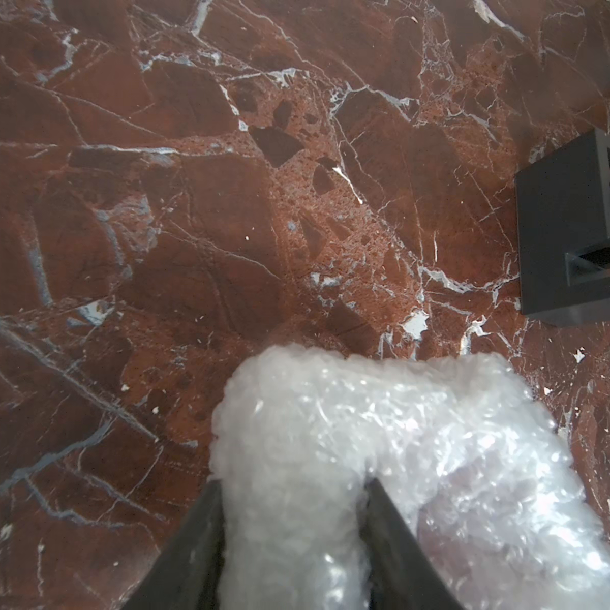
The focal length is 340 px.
How far does the bubble wrap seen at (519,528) sit from the gripper fingertips?
(A) 11.0 centimeters
(B) 6.7 centimeters
Answer: (B)
